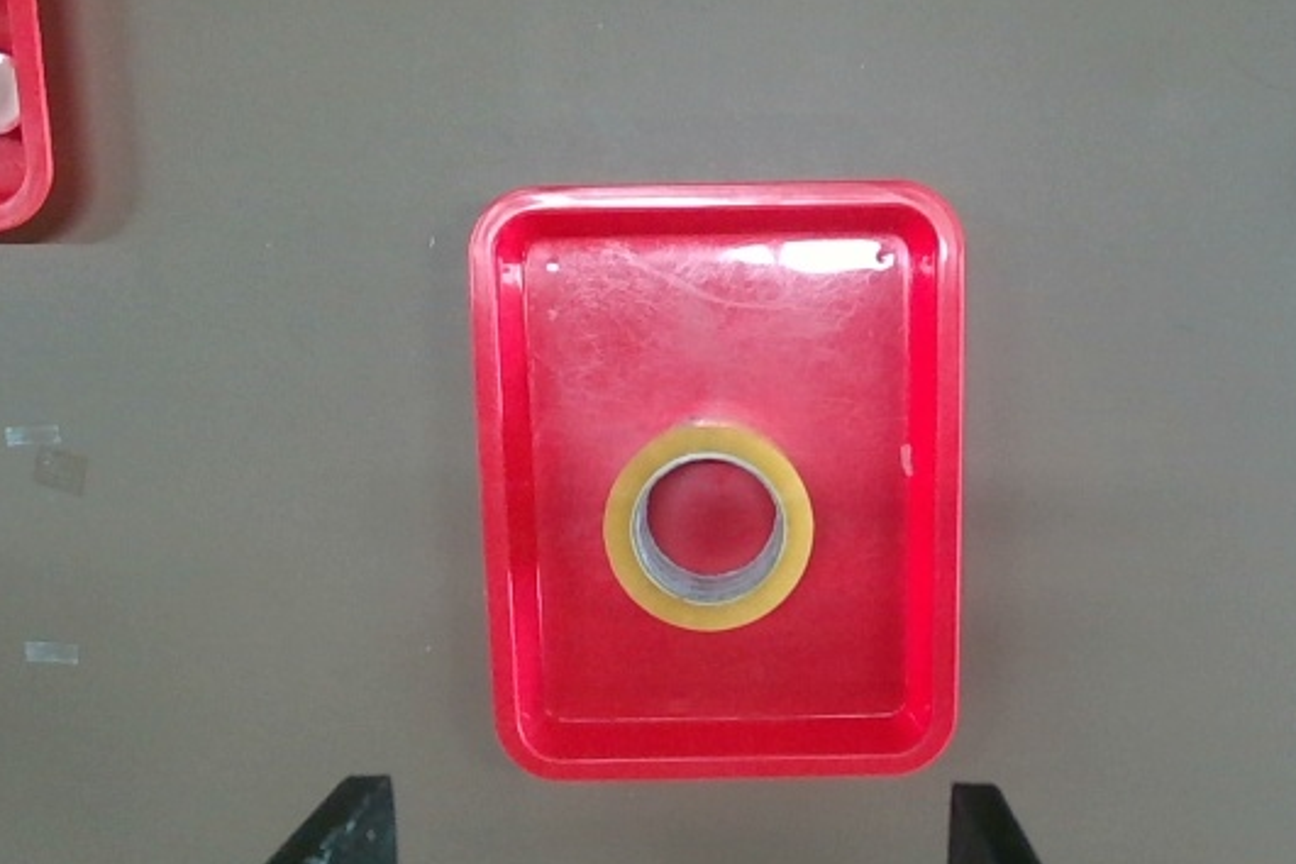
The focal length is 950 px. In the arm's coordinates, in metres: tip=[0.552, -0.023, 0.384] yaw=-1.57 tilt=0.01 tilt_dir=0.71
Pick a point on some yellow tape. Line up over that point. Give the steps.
Yellow tape: pixel (709, 525)
Going straight down, the gripper lands at: (724, 494)
Gap right in the picture ≈ -0.009 m
Gap up in the picture ≈ -0.018 m
Picture right, in the arm's axes = (cos(yaw), sin(yaw)) = (cos(-1.57), sin(-1.57)) = (0.001, -1.000)
Picture up, in the arm's axes = (-sin(yaw), cos(yaw)) = (1.000, 0.001)
Move = gap right × picture right + gap up × picture up = -0.009 × (0.001, -1.000) + (-0.018) × (1.000, 0.001) = (-0.018, 0.009) m
Target = tip + move = (0.552, -0.023) + (-0.018, 0.009) = (0.534, -0.014) m
Distance to move = √((-0.018)² + 0.009²) = 0.02012 m
Lined up before the move (within 0.02 m)? 0.02012 ≥ 0.02, so no
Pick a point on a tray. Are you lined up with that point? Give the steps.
Tray: pixel (518, 486)
Going straight down, the gripper lands at: (724, 494)
Gap right in the picture ≈ -0.115 m
Gap up in the picture ≈ 0.008 m
Picture right, in the arm's axes = (cos(yaw), sin(yaw)) = (cos(-1.57), sin(-1.57)) = (0.001, -1.000)
Picture up, in the arm's axes = (-sin(yaw), cos(yaw)) = (1.000, 0.001)
Move = gap right × picture right + gap up × picture up = -0.115 × (0.001, -1.000) + 0.008 × (1.000, 0.001) = (0.008, 0.115) m
Target = tip + move = (0.552, -0.023) + (0.008, 0.115) = (0.560, 0.092) m
Distance to move = √(0.008² + 0.115²) = 0.115 m
Lined up (within 0.02 m)? 0.115 ≥ 0.02, so no
